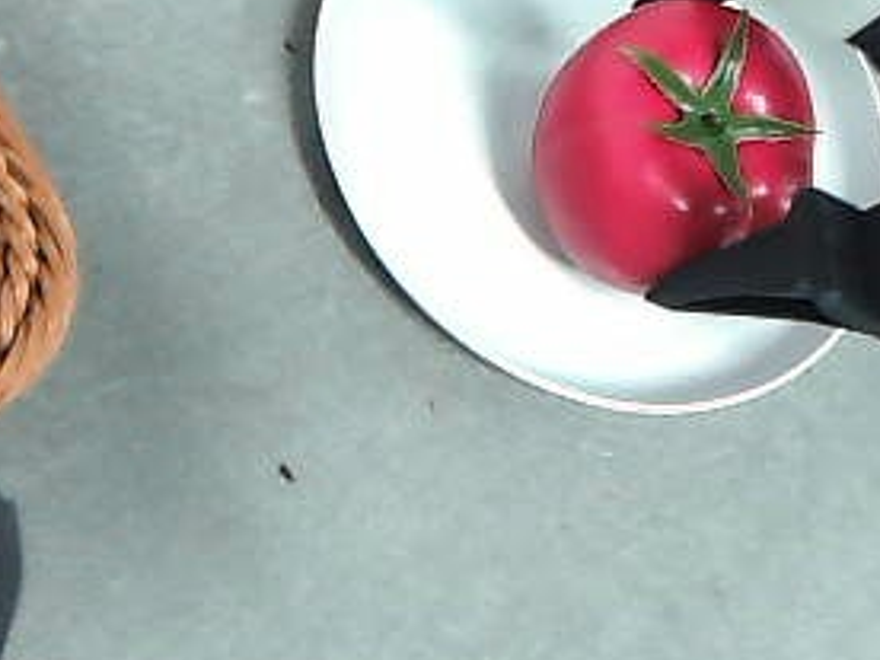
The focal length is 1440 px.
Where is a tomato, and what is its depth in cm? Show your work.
Location: (674, 125)
Edge pixels: (539, 200), (799, 70)
Apparent size = √((799 − 539)² + (200 − 70)²) = 291 px
Real size ≈ 7.8 cm
Depth = focal length × real size ÷ apparent size = 1440 × 7.8 ÷ 291 = 38.6 cm
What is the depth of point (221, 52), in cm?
40.9
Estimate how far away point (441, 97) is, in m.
0.43
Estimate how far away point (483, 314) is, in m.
0.40
